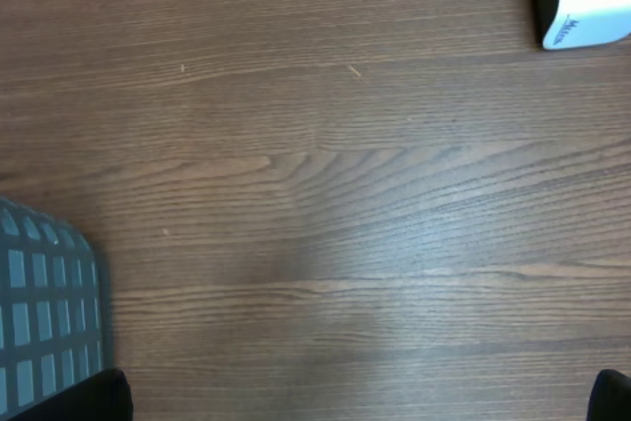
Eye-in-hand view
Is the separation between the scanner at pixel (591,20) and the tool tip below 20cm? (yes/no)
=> No
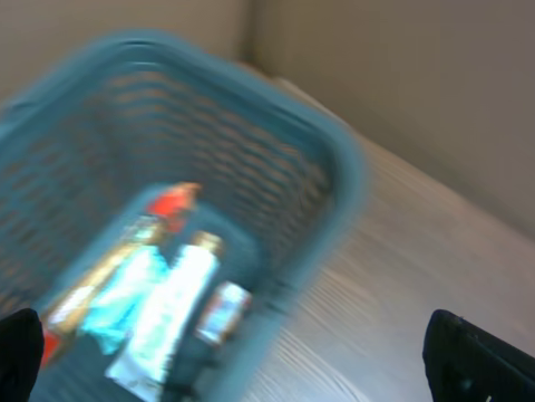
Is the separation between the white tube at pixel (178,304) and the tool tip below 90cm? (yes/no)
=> Yes
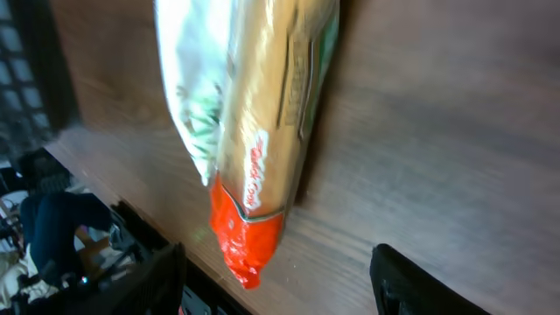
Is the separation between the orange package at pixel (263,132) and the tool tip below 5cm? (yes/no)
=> No
